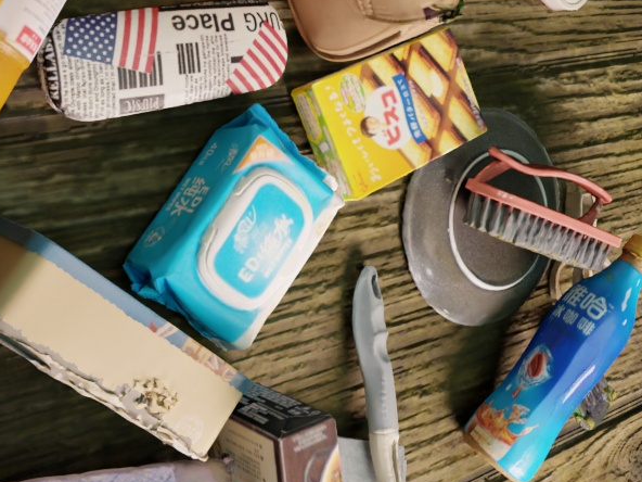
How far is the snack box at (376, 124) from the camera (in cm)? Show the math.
Edge pixels: (312, 151), (471, 85)
Real size ≈ 12.6 cm
Size in pixels = √((471 - 312)² + (151 - 85)²) = 172 px
Focal length ≈ 1000 px
Distance from the camera = focal length × real size / size in pixels = 1000 × 12.6 / 172 = 73.3 cm
